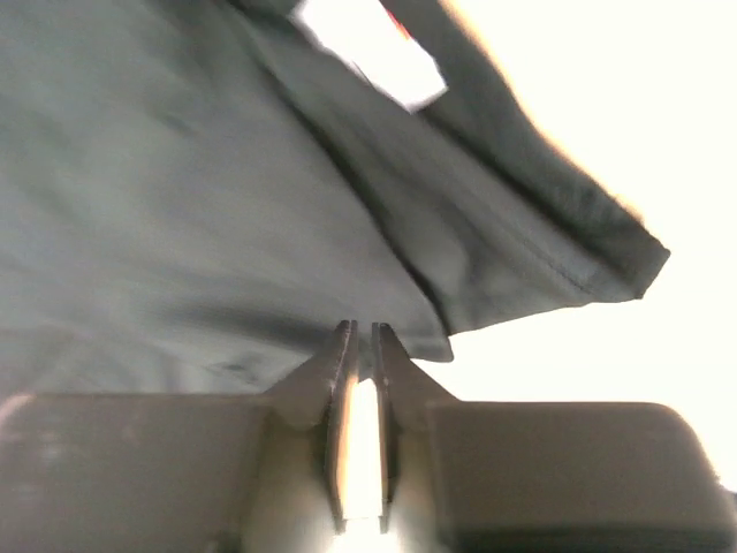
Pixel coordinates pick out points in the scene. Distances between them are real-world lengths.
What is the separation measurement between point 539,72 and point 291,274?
0.400ft

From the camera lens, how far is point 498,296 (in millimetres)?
172

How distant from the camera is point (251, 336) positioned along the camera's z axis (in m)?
0.230

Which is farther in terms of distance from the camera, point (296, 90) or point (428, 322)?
point (428, 322)

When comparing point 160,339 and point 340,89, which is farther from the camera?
point 160,339

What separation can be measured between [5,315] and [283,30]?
0.283m

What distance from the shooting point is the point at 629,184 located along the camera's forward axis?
13.0 cm

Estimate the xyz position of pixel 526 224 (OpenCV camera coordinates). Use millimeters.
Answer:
(48, -16, 137)

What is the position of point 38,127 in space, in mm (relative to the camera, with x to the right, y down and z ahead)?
(-124, -55, 166)

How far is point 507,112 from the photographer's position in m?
0.123

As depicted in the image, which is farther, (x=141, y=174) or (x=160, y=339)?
(x=160, y=339)

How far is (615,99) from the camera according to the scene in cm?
11.5

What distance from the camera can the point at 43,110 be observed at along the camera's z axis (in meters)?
0.160

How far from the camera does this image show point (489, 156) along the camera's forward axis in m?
0.132

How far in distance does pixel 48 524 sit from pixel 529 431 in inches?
1.32

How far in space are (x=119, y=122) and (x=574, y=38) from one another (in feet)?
0.479

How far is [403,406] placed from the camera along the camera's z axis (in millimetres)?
81
